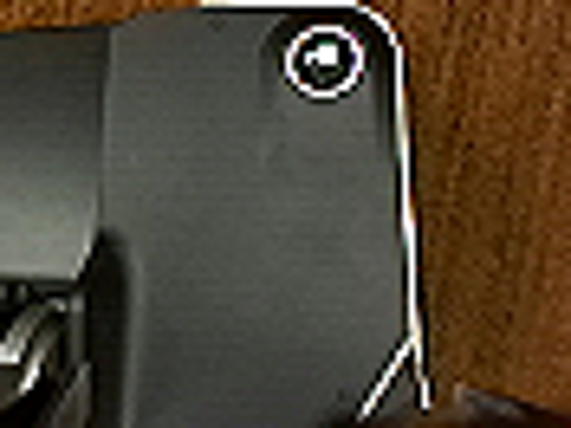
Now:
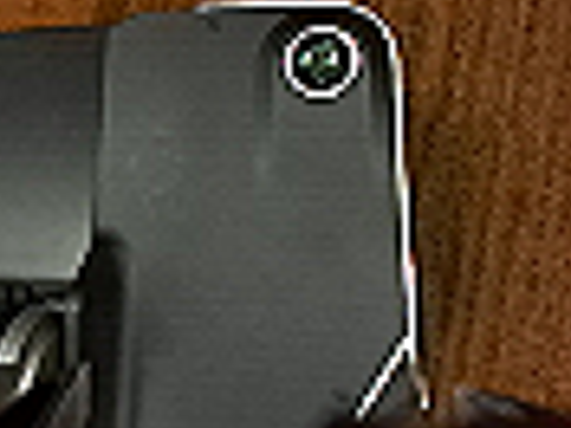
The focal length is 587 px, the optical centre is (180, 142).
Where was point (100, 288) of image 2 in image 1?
[103, 288]
